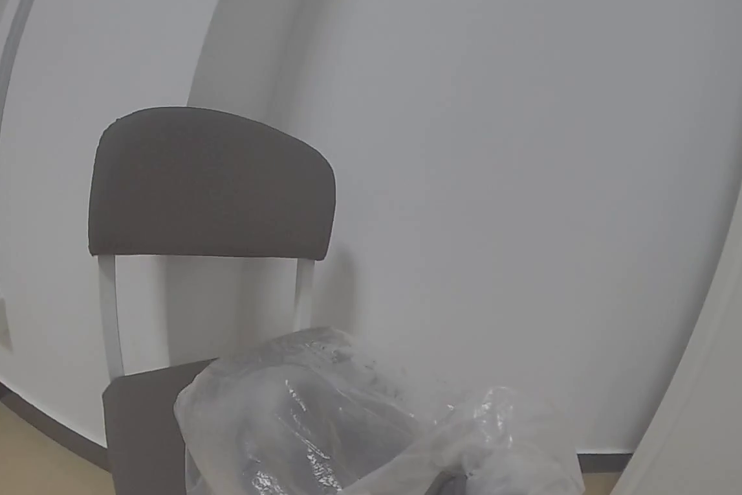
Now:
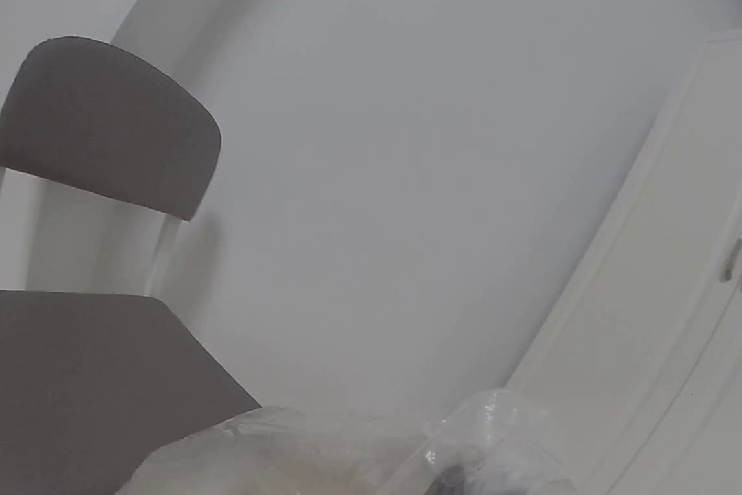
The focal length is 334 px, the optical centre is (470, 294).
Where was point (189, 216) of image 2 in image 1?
[321, 256]
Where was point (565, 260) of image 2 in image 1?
[710, 210]
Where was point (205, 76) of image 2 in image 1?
[295, 109]
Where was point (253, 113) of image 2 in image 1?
[355, 138]
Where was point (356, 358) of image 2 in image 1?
[515, 360]
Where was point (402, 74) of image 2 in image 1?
[491, 55]
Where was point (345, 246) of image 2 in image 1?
[482, 248]
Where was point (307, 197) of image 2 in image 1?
[433, 208]
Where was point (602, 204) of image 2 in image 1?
[733, 138]
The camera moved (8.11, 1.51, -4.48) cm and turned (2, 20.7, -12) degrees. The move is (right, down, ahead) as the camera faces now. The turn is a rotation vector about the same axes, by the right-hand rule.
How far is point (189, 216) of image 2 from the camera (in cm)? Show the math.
Same point in image 1: (321, 256)
Lens distortion: too large to triangulate
Depth by eye ≈ 49.5 cm
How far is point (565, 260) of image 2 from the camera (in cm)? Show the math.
Same point in image 1: (710, 210)
Lens distortion: too large to triangulate
Depth by eye ≈ 110.3 cm
